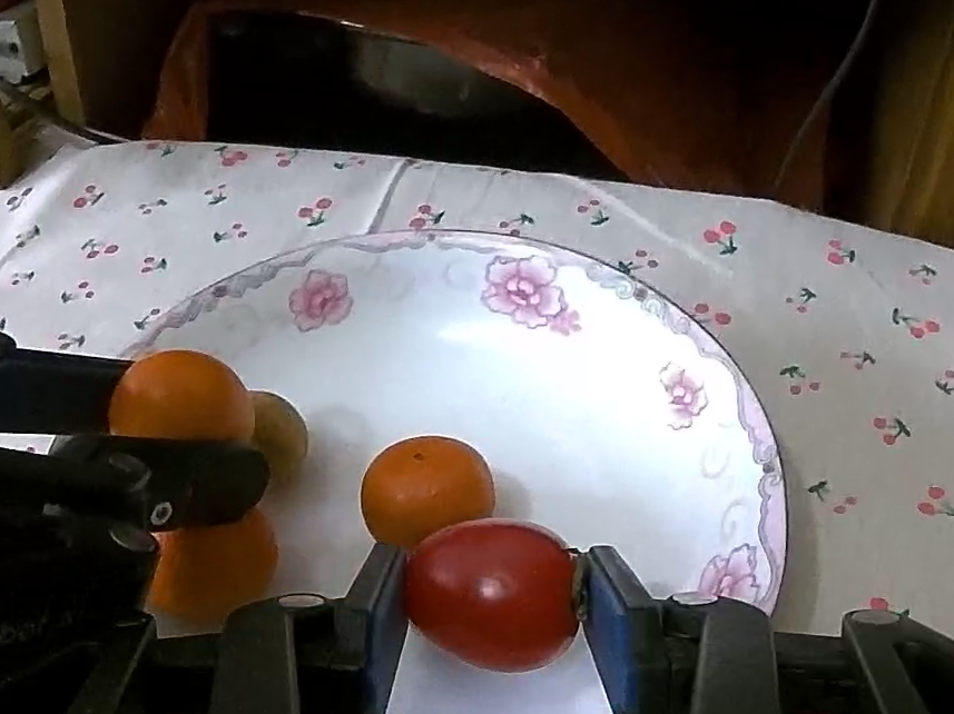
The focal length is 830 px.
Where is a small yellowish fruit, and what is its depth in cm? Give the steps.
Position in the image: (283, 434)
Opposite edges: (279, 395), (281, 489)
Size in the image = √((281 - 279)² + (489 - 395)²) = 94 px
Real size ≈ 2.4 cm
Depth = focal length × real size / size in the image = 830 × 2.4 / 94 = 21.2 cm
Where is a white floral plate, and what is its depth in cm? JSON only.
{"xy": [494, 350], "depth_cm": 24.3}
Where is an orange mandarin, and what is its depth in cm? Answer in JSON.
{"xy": [183, 400], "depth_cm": 17.0}
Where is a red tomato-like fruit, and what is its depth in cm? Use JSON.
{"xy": [491, 592], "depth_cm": 12.9}
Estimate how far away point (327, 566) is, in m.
0.198
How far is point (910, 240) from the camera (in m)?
0.299
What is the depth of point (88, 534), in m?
0.102
